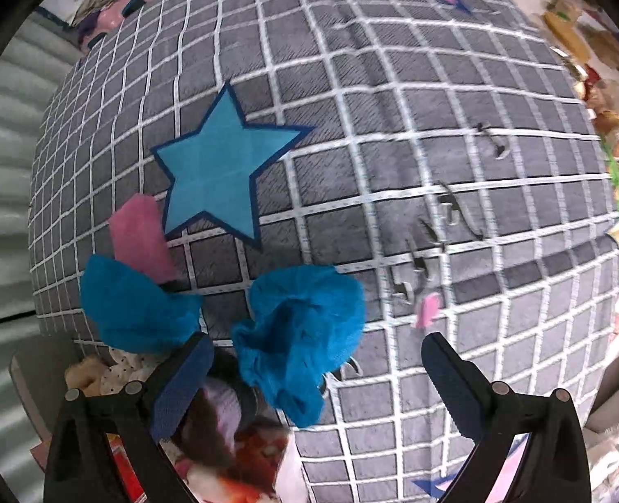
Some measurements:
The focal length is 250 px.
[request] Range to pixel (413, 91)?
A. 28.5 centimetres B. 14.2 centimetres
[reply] B.
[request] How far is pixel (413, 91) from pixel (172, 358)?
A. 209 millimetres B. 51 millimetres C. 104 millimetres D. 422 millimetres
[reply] A.
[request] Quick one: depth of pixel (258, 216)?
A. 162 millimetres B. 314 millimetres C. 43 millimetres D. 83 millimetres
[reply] A.
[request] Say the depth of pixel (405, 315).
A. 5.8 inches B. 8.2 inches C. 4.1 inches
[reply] A.
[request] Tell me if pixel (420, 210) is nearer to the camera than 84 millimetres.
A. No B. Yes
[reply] A.
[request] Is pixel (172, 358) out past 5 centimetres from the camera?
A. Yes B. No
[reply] A.
